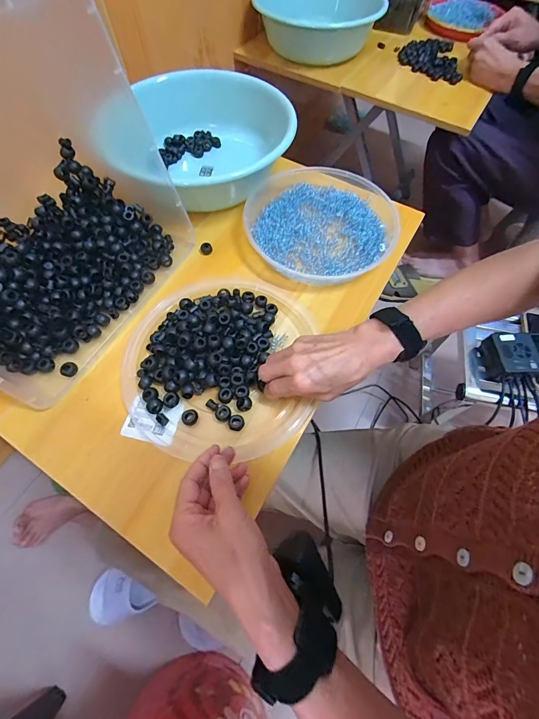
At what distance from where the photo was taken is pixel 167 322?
1.434ft

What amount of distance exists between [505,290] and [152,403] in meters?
0.386

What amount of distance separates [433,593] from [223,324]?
0.336 meters

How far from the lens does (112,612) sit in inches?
28.36

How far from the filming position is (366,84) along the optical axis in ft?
2.330

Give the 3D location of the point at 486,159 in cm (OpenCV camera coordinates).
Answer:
(50.8, -47.3, 73.3)

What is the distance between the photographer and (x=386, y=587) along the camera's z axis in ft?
1.246

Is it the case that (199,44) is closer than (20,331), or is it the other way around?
(20,331)

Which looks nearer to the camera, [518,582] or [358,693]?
[518,582]

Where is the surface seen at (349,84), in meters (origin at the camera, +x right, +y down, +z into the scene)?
(0.180, -0.623, 0.696)

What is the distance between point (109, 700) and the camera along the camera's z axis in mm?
751

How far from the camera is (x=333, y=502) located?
1.660ft

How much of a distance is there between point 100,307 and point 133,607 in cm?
61.5

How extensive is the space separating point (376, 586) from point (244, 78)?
76.3 cm

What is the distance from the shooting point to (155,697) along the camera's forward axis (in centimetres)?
58.6

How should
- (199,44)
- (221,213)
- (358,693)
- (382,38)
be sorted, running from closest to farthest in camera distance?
(358,693) < (221,213) < (199,44) < (382,38)

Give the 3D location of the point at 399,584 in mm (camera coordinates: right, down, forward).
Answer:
(129, 217, 356)

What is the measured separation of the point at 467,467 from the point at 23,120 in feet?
2.004

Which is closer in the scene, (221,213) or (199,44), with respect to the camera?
(221,213)

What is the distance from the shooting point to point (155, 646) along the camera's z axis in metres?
0.765

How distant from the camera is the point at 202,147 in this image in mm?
589

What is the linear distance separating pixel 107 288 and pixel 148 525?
0.287 meters

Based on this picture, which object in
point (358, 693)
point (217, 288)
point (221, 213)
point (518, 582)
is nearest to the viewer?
point (518, 582)
